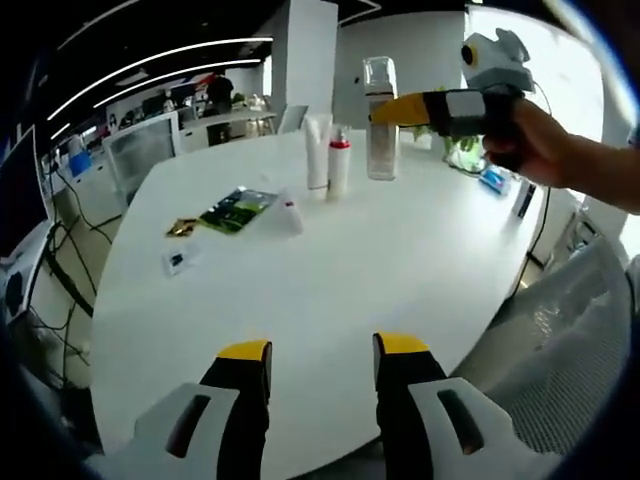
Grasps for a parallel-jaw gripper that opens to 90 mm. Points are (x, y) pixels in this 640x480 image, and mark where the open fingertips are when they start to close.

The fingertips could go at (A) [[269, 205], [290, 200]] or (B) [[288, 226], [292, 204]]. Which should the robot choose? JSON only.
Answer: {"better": "B", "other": "misses"}

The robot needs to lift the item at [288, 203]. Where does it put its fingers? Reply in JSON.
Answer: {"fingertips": [[279, 219], [300, 213]]}

